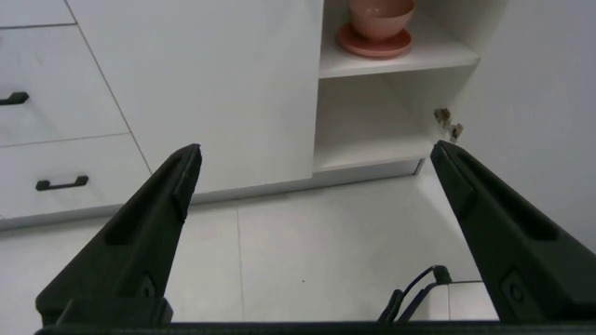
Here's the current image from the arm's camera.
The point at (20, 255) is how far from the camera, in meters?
0.797 m
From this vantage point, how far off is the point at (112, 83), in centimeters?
56.0 cm
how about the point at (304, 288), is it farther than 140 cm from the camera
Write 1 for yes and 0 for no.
0
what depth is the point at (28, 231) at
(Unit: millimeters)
842 mm
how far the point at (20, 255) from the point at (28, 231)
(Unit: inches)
2.9 in
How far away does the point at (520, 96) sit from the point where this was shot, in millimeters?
622 mm
